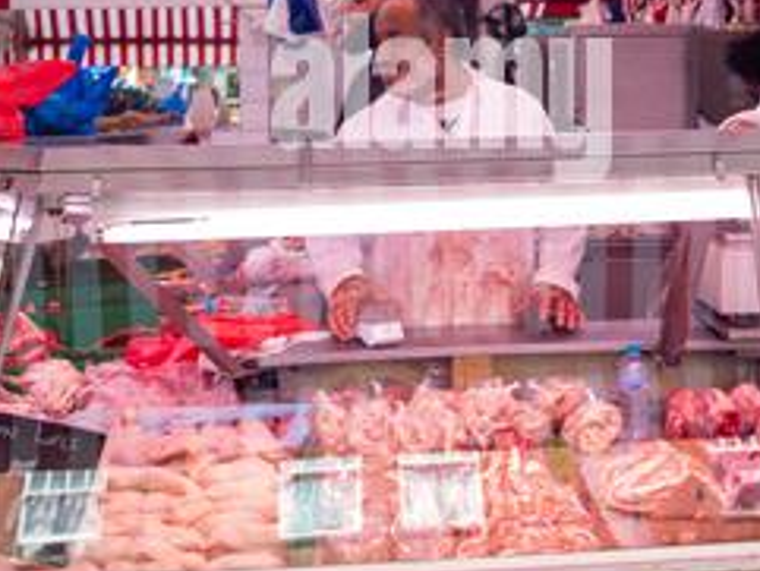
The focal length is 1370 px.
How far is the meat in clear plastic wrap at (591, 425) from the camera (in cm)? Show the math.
Endpoints: (560, 429), (623, 428)
Real size ≈ 13.6 cm
Size in the image = √((623 − 560)² + (429 − 428)²) = 63 px
Distance = focal length × real size / size in the image = 1370 × 13.6 / 63 = 295.7 cm
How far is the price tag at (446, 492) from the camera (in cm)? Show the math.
Endpoints: (397, 492), (485, 492)
Real size ≈ 17.5 cm
Size in the image = 485 − 397 = 88 px
Distance = focal length × real size / size in the image = 1370 × 17.5 / 88 = 272.4 cm
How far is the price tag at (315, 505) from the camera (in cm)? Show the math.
Endpoints: (320, 457), (320, 540)
Real size ≈ 16.4 cm
Size in the image = 540 − 457 = 83 px
Distance = focal length × real size / size in the image = 1370 × 16.4 / 83 = 270.7 cm
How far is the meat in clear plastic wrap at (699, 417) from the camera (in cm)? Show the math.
Endpoints: (663, 414), (741, 412)
Real size ≈ 17.2 cm
Size in the image = √((741 − 663)² + (414 − 412)²) = 78 px
Distance = focal length × real size / size in the image = 1370 × 17.2 / 78 = 302.1 cm
